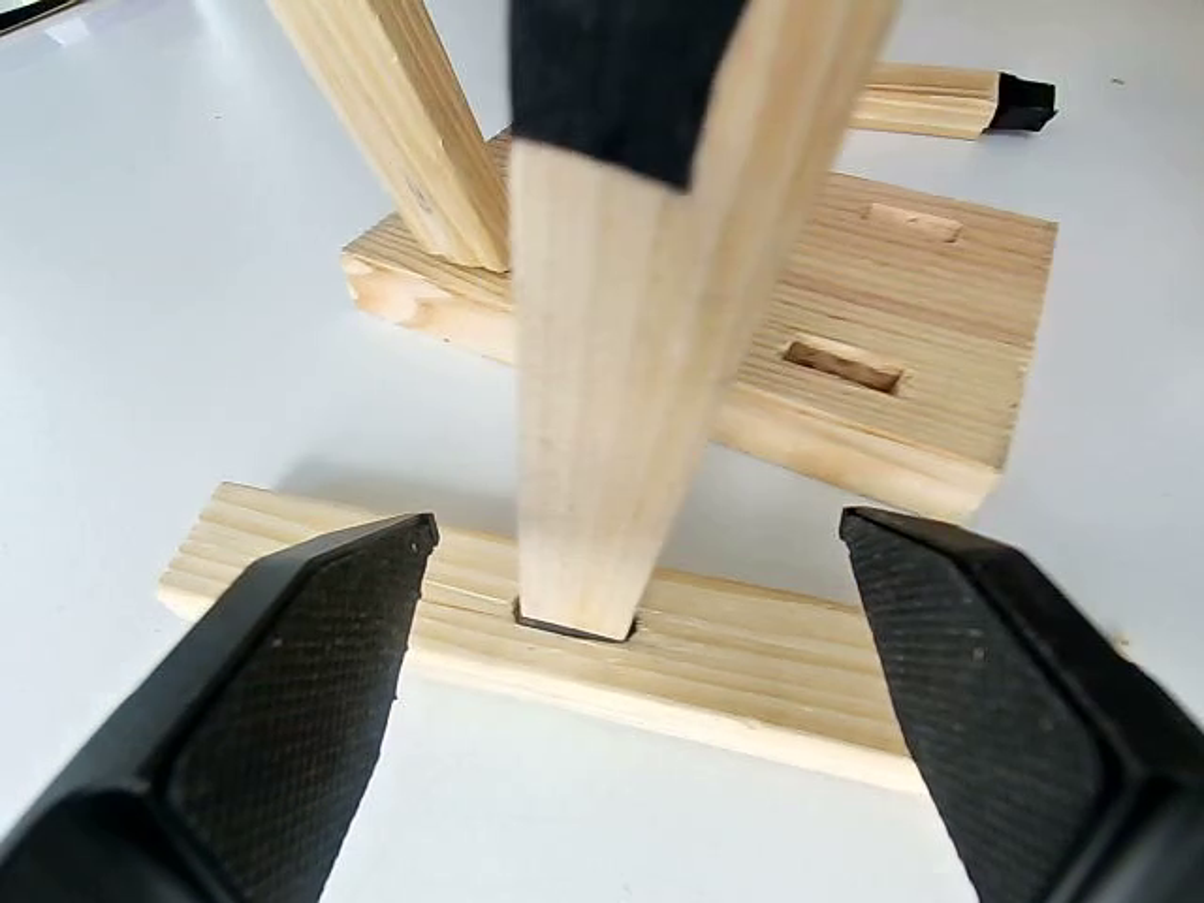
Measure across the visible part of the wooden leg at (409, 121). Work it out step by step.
Actual span: about 3.5 cm
Edges: (364, 150), (460, 90)
Span in pixels = sqrt((460 - 364)^2 + (150 - 90)^2) = 113 px
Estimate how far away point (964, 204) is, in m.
0.228
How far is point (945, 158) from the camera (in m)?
0.295
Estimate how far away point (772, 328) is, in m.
0.187
